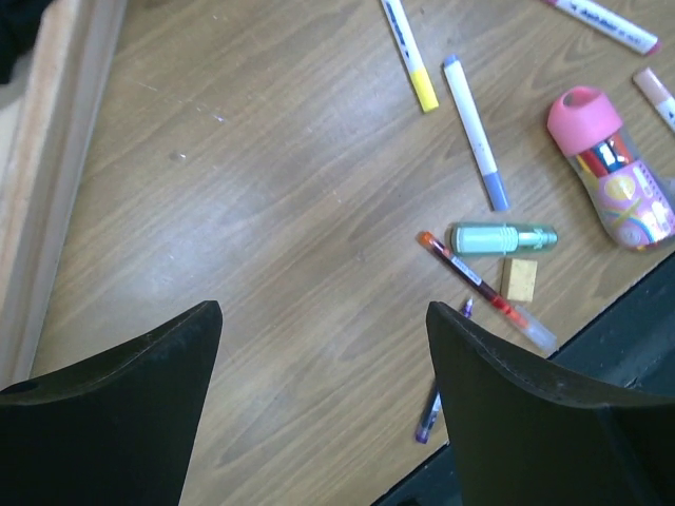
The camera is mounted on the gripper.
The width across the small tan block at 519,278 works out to 0.025 m.
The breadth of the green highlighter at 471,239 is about 0.024 m.
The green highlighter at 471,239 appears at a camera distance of 0.311 m.
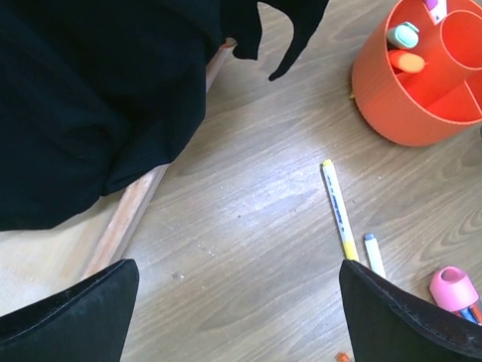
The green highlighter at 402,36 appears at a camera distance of 0.344 m.
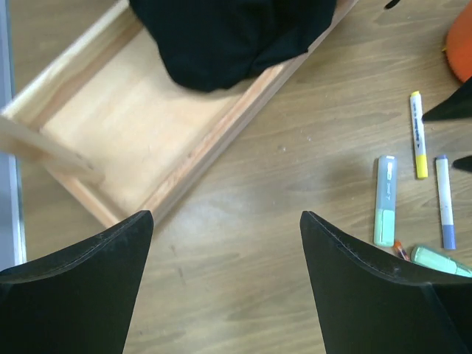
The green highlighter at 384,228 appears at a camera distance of 0.354 m.
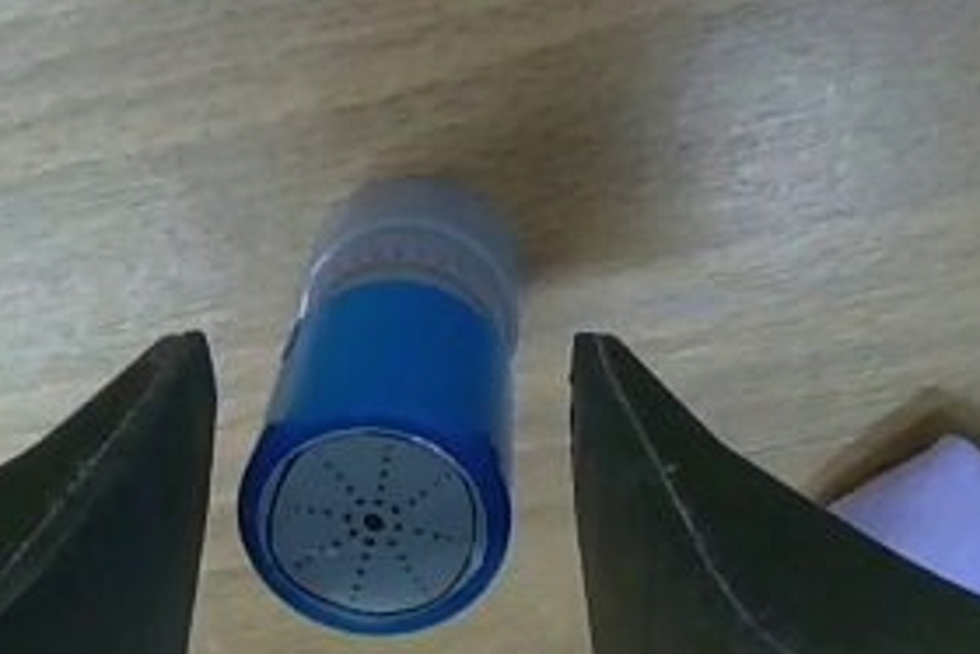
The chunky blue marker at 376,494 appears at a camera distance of 0.134 m.
